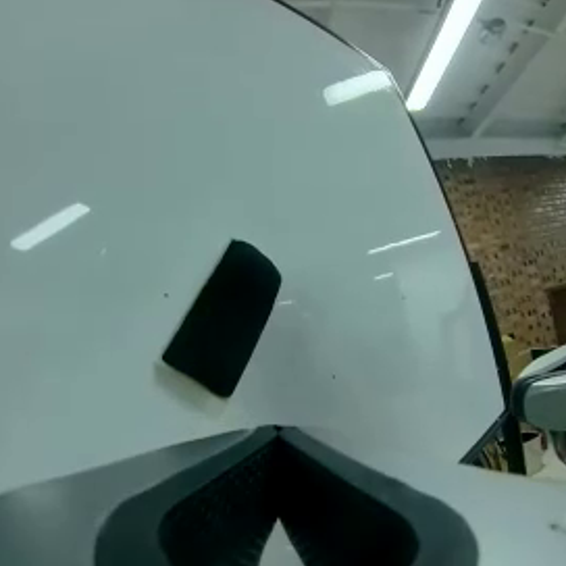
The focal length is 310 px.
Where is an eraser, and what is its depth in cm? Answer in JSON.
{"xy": [223, 319], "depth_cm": 24.5}
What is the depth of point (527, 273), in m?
2.635
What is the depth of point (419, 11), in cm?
156.8
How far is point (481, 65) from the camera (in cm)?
229.1
